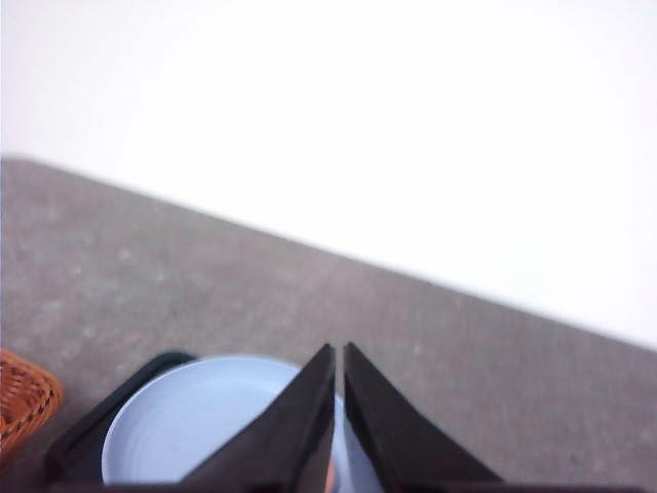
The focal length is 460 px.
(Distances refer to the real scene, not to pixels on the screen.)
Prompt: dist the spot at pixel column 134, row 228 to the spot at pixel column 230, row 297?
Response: They're about 245 mm apart.

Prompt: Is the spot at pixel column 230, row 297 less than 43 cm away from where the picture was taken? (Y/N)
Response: N

